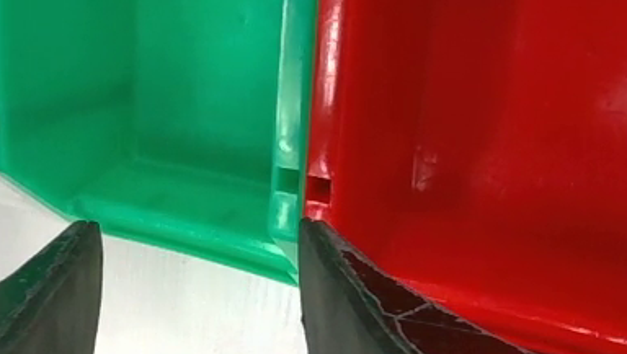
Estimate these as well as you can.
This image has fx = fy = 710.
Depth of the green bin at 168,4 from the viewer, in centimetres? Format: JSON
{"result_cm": 28.1}
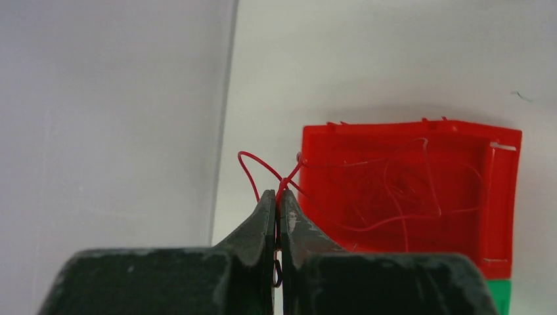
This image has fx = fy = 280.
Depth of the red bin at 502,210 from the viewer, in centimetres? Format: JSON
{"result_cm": 22.5}
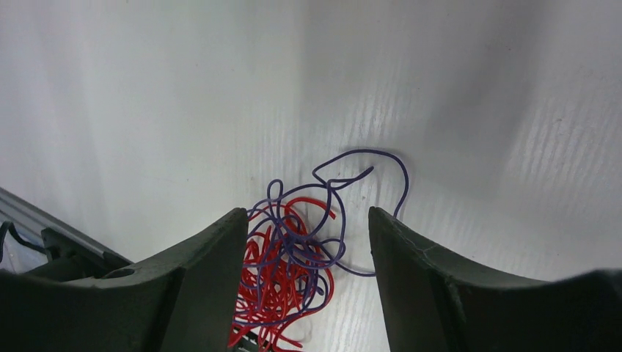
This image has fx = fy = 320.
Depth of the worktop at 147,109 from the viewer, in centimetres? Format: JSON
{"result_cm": 26.9}
